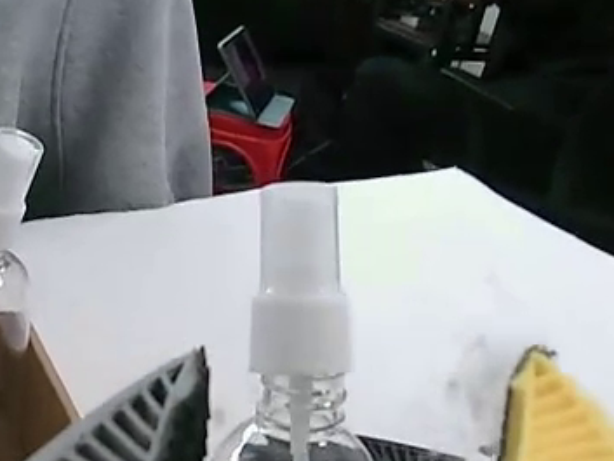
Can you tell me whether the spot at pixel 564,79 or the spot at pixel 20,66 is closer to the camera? the spot at pixel 20,66
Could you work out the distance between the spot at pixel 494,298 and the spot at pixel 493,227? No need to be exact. 0.13m
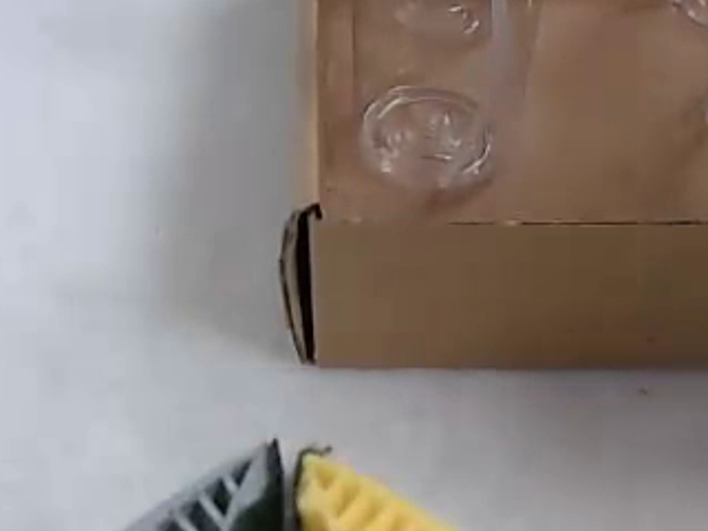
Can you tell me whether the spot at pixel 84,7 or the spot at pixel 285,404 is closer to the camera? the spot at pixel 285,404
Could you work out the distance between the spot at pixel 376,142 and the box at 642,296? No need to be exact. 0.09m
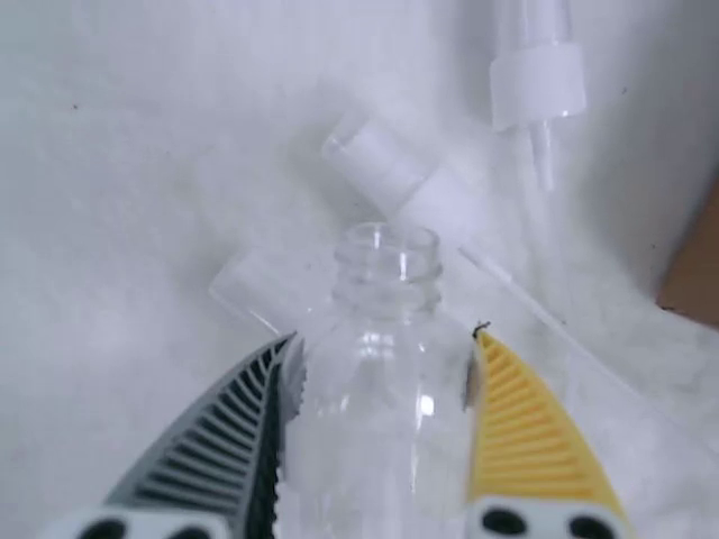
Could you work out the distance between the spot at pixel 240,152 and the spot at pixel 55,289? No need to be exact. 0.06m
